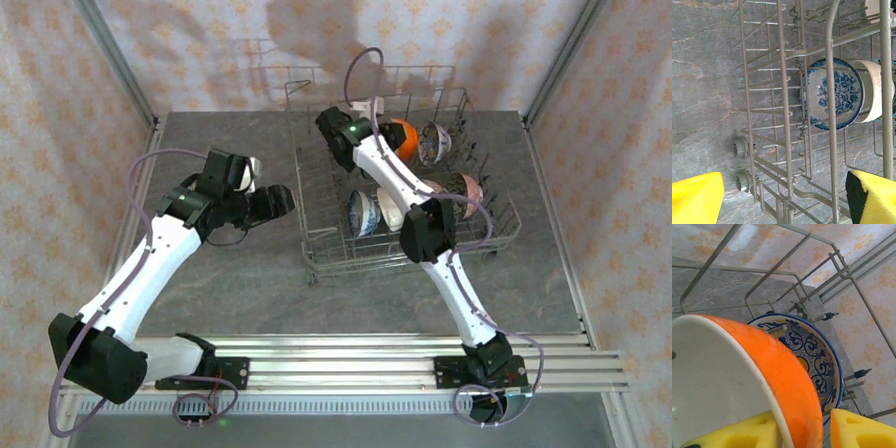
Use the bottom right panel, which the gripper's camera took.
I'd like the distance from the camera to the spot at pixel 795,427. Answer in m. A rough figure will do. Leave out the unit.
0.08

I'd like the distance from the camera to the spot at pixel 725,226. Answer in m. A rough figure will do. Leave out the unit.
0.31

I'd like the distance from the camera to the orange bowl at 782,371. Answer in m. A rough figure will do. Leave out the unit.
0.09

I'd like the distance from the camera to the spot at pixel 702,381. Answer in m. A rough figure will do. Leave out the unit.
0.14

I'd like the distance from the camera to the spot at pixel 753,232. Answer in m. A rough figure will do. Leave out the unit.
0.34

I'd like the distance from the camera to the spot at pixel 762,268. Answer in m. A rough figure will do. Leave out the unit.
0.43

